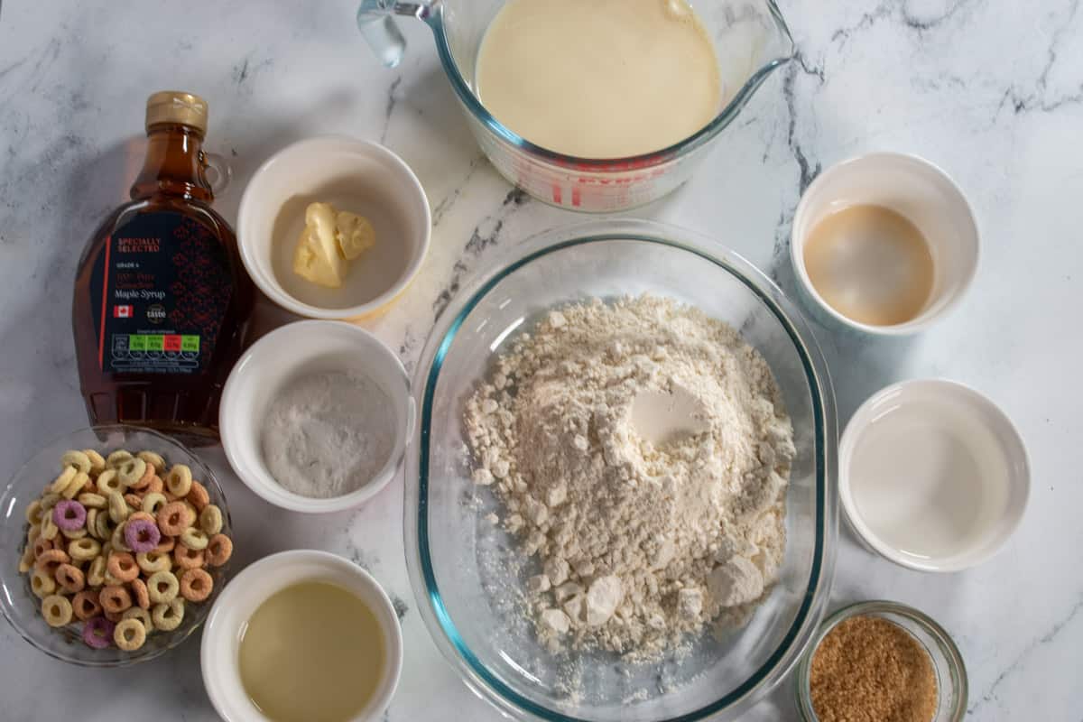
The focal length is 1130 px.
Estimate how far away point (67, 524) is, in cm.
53.6
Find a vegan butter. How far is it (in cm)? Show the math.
Position in the image: (330, 244)
Opposite edges: (305, 278), (352, 213)
Size in pixels = √((352 − 305)² + (278 − 213)²) = 80 px
Actual size ≈ 4.2 cm
Depth = focal length × actual size ÷ size in pixels = 1130 × 4.2 ÷ 80 = 59.3 cm
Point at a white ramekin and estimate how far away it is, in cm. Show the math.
Position in the image: (906, 200)
Opposite edges: (807, 189), (976, 265)
Size in pixels = √((976 − 807)² + (265 − 189)²) = 185 px
Actual size ≈ 9.8 cm
Depth = focal length × actual size ÷ size in pixels = 1130 × 9.8 ÷ 185 = 59.9 cm
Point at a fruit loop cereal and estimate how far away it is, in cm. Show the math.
Position in the image: (123, 547)
Opposite edges: (32, 590), (211, 504)
Size in pixels = √((211 − 32)² + (590 − 504)²) = 199 px
Actual size ≈ 9.6 cm
Depth = focal length × actual size ÷ size in pixels = 1130 × 9.6 ÷ 199 = 54.5 cm
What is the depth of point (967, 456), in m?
0.60
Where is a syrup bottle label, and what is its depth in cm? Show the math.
Position in the image: (159, 296)
Opposite edges: (143, 373), (177, 213)
Size in pixels = √((177 − 143)² + (373 − 213)²) = 164 px
Actual size ≈ 8.4 cm
Depth = focal length × actual size ÷ size in pixels = 1130 × 8.4 ÷ 164 = 57.9 cm
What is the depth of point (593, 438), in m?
0.55
